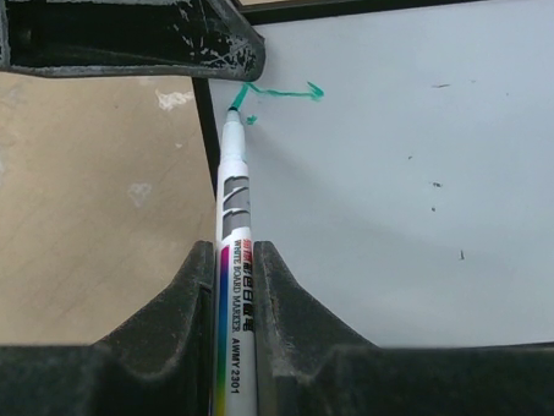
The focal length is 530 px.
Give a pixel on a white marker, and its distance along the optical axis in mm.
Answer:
(235, 251), 144 mm

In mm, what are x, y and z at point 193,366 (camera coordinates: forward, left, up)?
(75, 12, -23)

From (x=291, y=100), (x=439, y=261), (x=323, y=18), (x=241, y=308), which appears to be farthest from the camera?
(x=439, y=261)

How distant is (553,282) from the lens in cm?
27.5

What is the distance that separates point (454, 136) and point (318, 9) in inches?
3.11

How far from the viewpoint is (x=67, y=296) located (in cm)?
34.1

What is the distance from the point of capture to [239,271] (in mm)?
138

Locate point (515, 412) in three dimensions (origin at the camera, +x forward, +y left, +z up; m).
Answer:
(0.033, -0.014, -0.012)

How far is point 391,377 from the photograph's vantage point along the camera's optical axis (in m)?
0.035

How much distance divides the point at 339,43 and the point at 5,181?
27.6 centimetres

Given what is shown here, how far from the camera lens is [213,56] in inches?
6.78

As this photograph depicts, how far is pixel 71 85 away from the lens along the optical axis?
0.373 meters

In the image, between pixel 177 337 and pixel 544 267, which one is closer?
pixel 177 337

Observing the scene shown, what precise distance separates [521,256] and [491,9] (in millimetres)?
130

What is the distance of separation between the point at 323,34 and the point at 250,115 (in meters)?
0.042

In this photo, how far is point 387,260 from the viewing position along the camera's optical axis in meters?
0.261

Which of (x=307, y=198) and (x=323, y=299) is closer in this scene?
(x=307, y=198)

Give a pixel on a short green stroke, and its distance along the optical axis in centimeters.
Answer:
(278, 92), 19.7 centimeters

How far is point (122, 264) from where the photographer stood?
34.5 centimetres
